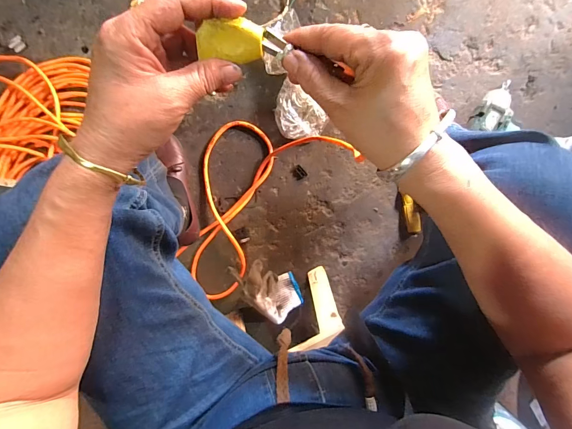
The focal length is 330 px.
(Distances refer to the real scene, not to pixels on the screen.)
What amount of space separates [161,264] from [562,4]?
910 mm

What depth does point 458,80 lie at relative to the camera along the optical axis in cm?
69.6

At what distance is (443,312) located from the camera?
34.0 centimetres

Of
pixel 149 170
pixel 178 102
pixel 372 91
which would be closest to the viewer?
pixel 372 91

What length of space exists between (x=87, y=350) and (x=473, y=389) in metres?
0.354

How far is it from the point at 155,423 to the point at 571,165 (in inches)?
17.74

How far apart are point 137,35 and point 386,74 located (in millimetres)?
147

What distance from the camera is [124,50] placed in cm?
19.5

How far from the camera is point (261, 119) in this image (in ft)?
2.334

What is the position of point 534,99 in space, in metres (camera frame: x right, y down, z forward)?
(0.530, -0.245, 0.691)

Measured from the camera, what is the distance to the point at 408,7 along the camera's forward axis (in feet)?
2.258

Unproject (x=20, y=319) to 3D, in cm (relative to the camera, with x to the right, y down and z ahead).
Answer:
(-17.5, 6.9, 22.1)

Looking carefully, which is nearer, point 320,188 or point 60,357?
point 60,357

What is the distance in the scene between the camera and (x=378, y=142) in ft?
0.683

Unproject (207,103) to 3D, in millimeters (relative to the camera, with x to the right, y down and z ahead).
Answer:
(-169, -241, 716)

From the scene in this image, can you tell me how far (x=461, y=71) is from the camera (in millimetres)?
695

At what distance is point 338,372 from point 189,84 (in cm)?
31.9

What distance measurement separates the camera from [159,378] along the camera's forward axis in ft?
1.072

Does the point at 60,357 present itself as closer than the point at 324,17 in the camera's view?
Yes

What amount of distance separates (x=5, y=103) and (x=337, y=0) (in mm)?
722

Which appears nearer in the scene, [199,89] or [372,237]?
[199,89]

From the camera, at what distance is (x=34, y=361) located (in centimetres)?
22.8

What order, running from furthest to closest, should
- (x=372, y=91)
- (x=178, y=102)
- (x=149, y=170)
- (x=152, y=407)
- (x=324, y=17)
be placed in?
(x=324, y=17) > (x=149, y=170) > (x=152, y=407) > (x=178, y=102) > (x=372, y=91)
